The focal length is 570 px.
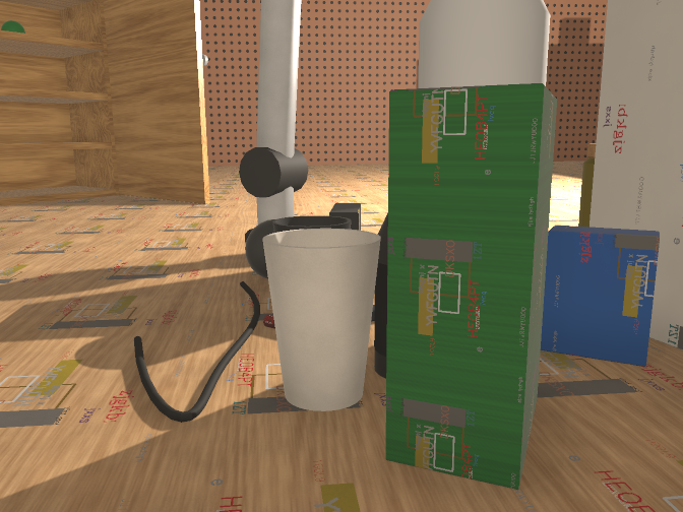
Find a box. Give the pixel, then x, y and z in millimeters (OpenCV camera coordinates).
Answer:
(467, 275), at (53, 8, 245)

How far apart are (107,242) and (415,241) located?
2.408 ft

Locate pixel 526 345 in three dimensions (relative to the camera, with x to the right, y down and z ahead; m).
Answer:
(0.077, 0.038, 0.240)

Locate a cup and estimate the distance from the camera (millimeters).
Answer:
[322, 312], 309 millimeters

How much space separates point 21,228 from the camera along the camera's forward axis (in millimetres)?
1020

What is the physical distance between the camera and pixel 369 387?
359 millimetres

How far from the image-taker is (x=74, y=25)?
5.250ft

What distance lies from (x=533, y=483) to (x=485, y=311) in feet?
0.276

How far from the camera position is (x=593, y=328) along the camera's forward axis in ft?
1.313

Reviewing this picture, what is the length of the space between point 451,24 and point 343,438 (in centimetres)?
26.4

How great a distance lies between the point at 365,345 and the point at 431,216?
0.114 meters

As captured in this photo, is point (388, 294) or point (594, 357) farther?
point (594, 357)

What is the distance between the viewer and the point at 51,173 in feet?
5.489

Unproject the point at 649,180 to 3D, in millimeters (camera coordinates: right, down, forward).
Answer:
(231, -57, 434)

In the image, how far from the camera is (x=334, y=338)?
0.315 meters

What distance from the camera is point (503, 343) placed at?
24.4 cm

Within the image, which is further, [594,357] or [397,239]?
[594,357]

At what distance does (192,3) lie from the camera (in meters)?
1.269
